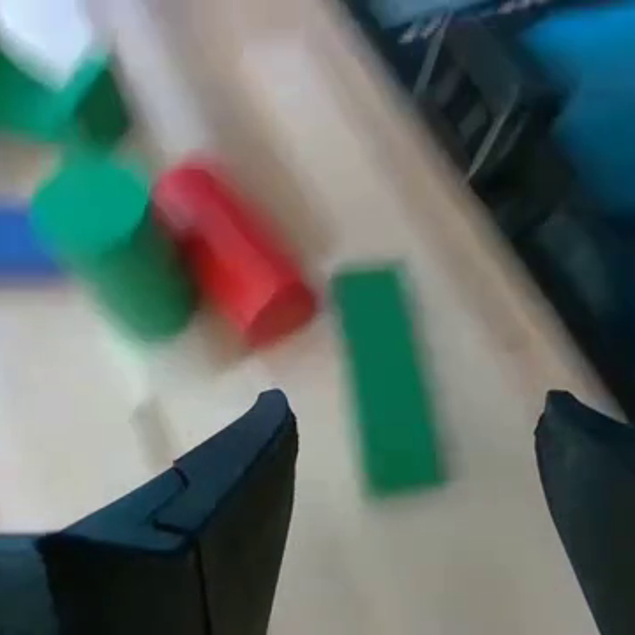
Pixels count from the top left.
Input: Which way would a fan aimed from the green cylinder seen at (92, 210) at the green bar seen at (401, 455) push the air, left or right as seen by the camera?
Output: right
Input: If a tape measure were stretched from the green cylinder seen at (92, 210) to the red cylinder seen at (244, 270), which way would it unroll in the image, right or left?
Output: right
Input: To crop the green cylinder seen at (92, 210) out of the photo while keeping the green bar, which edge should you trim from: top or bottom?
Output: top
Input: On a slide of this picture viewed from its reverse side, which way from the red cylinder seen at (244, 270) is the green bar, left or right?
Output: left
Input: With y measured upward from the image's bottom edge, is the y of the green bar greater than the y of the red cylinder seen at (244, 270)?
Output: no
